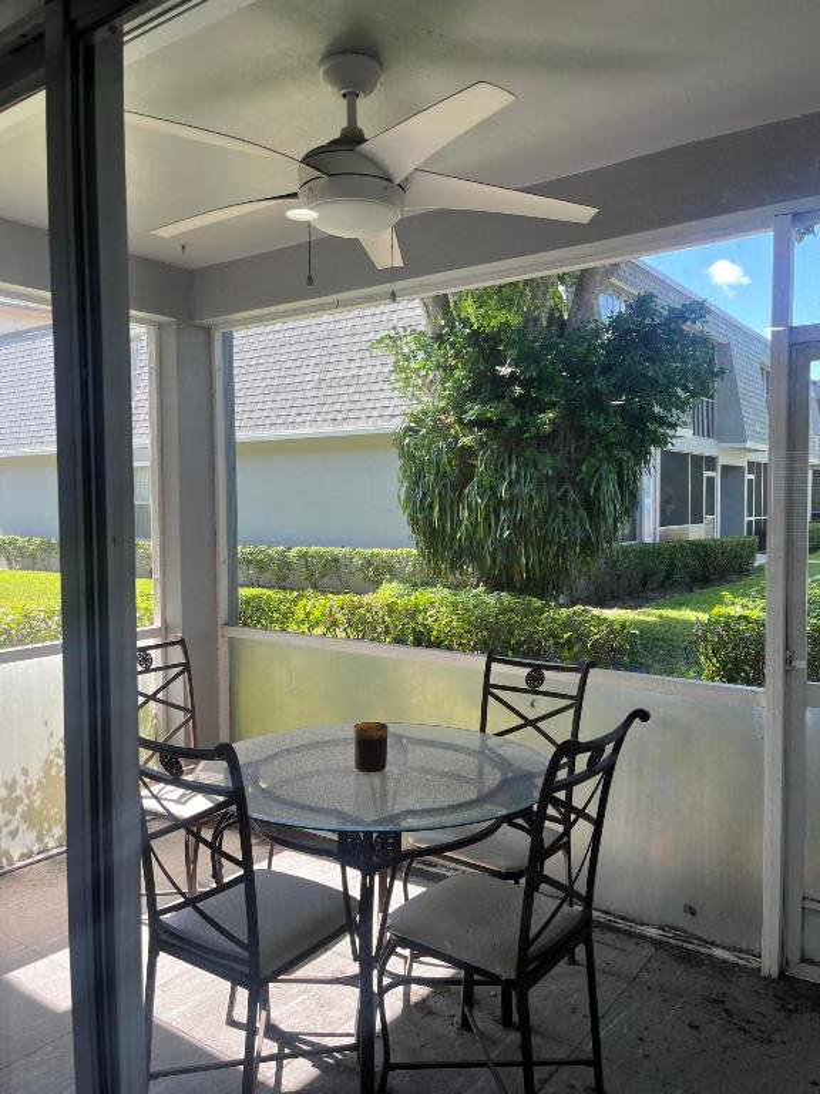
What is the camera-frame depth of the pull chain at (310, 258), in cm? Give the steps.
Edge pixels: (310, 222), (310, 287)
Actual span parallel to the image plane ≈ 17.6 cm
Span in pixels = 287 − 222 = 65 px
Focal length ≈ 820 px
Distance from the camera = focal length × actual span / span in pixels = 820 × 17.6 / 65 = 222.0 cm
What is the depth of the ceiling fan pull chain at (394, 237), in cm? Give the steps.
Edge pixels: (392, 230), (392, 304)
Actual span parallel to the image plane ≈ 20.0 cm
Span in pixels = 304 − 230 = 74 px
Distance from the camera = focal length × actual span / span in pixels = 820 × 20.0 / 74 = 221.6 cm
